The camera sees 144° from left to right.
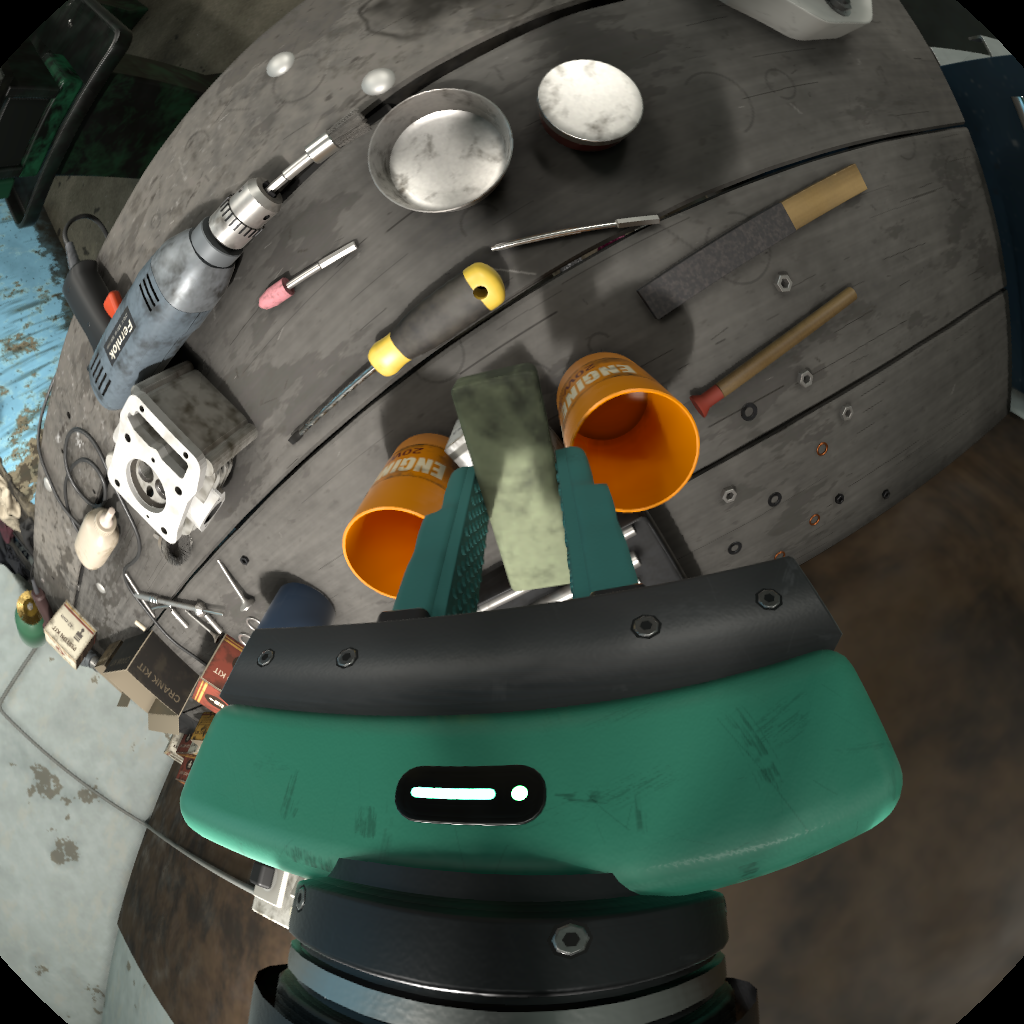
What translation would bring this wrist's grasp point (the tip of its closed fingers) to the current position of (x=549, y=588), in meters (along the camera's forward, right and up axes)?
(0.238, 0.033, -0.086)

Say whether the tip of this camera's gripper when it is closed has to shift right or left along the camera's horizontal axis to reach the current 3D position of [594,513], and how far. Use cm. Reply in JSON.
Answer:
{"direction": "right", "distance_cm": 1.8}

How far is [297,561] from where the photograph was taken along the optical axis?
38.7cm

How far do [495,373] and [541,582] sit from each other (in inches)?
3.36

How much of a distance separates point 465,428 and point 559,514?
4.6cm

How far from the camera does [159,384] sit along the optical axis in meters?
0.231

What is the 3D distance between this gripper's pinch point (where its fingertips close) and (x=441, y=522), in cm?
4.4

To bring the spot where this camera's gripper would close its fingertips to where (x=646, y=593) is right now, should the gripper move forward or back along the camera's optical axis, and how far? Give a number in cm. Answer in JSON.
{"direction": "back", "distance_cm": 8.9}

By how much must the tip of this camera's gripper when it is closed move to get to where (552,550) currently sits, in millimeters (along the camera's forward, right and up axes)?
(4, 12, -27)

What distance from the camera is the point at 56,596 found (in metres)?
0.509

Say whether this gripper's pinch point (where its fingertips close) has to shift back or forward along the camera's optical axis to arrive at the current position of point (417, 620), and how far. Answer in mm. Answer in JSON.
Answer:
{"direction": "back", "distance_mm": 83}

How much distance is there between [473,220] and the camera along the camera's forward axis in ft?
0.726

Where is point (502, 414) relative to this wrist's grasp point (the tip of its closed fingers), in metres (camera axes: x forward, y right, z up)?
(-0.026, -0.006, 0.019)

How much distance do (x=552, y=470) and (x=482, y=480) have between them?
0.024m

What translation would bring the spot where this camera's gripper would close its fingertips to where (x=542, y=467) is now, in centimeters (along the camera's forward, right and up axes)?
(-1.6, 0.7, 0.3)

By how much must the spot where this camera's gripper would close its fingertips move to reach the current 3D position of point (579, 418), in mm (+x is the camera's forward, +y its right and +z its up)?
(46, 30, 35)

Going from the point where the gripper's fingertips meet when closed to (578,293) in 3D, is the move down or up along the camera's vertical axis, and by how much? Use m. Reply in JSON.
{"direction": "up", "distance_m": 0.136}

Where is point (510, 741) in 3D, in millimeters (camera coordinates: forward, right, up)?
(46, 0, -29)

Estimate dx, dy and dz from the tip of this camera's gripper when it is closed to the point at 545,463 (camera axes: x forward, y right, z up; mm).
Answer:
(-17, 8, 4)

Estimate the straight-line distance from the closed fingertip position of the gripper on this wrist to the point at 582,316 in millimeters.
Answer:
167
